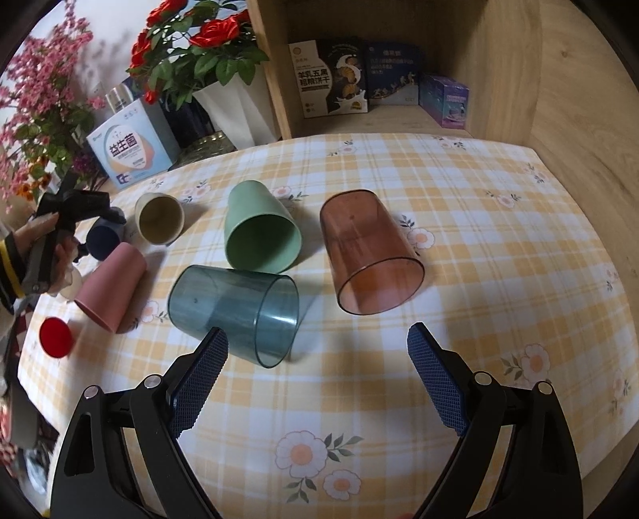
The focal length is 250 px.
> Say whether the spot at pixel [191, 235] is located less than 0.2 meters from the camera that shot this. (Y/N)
N
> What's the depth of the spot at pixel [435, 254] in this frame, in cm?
around 22.8 centimeters
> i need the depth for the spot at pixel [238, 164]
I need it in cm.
around 41.6 centimeters
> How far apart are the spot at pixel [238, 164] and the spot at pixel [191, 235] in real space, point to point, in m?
around 0.182 meters
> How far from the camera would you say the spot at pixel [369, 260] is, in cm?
around 15.6 centimeters
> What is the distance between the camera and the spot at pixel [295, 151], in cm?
around 40.3 centimeters
